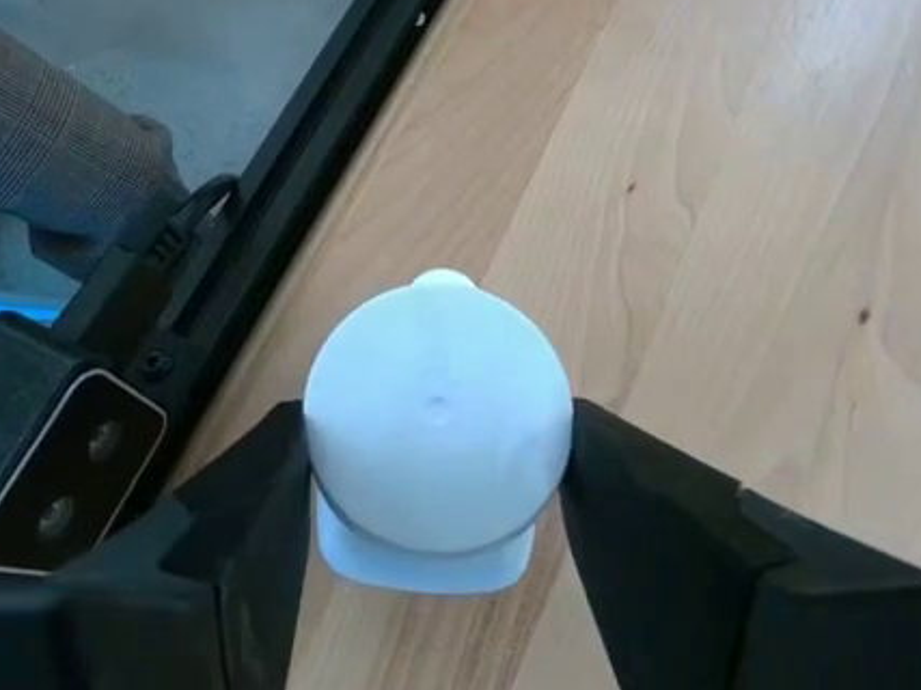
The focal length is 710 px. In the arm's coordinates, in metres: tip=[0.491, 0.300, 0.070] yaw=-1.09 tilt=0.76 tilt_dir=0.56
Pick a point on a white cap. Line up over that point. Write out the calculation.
White cap: pixel (441, 432)
Going straight down, the gripper lands at: (444, 438)
Offset right in the picture ≈ 0.000 m
Offset up in the picture ≈ -0.001 m
Picture right, in the arm's axes = (cos(yaw), sin(yaw)) = (cos(-1.09), sin(-1.09)) = (0.462, -0.887)
Picture up, in the arm's axes = (-sin(yaw), cos(yaw)) = (0.887, 0.462)
Move = offset right · picture right + offset up · picture up = 0.000 · (0.462, -0.887) + (-0.001) · (0.887, 0.462) = (-0.001, 0.000) m
Goal = tip + move = (0.491, 0.300) + (-0.001, 0.000) = (0.490, 0.300) m
Distance to move = √((-0.001)² + 0.000²) = 0.001 m
Lined up to begin with (within 0.02 m)? 0.001 < 0.02, so yes
